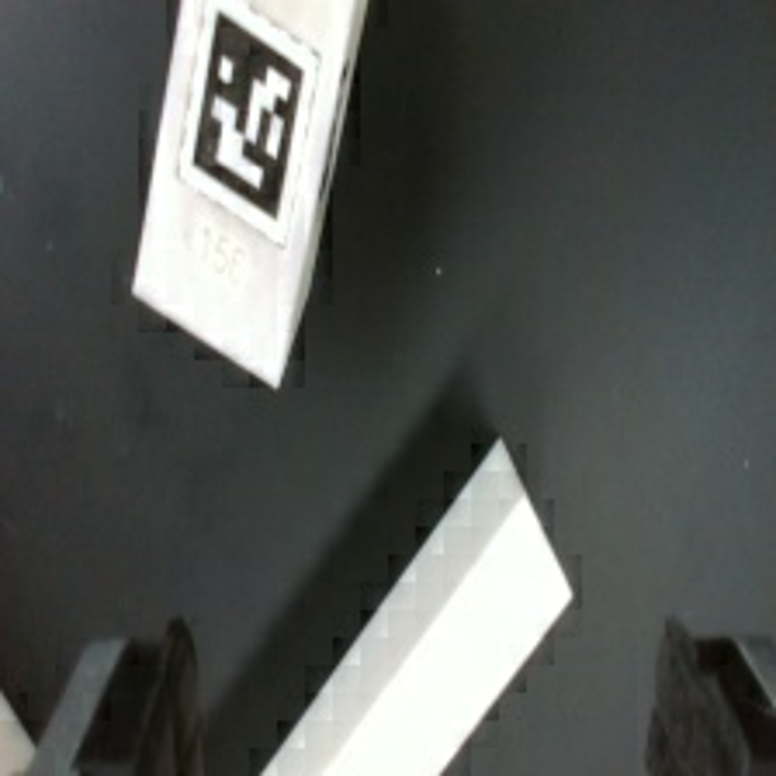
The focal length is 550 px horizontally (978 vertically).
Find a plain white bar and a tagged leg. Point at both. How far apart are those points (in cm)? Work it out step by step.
Plain white bar: at (434, 625), depth ≈ 14.3 cm
Tagged leg: at (251, 174), depth ≈ 12.5 cm
Difference across the image ≈ 7.6 cm
Depth difference = 14.3 − 12.5 = 1.8 cm
Distance = √(difference across the image² + depth difference²) = √(7.6² + 1.8²) = 7.8 cm
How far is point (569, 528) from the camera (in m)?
0.17
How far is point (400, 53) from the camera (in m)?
0.15
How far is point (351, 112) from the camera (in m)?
0.16
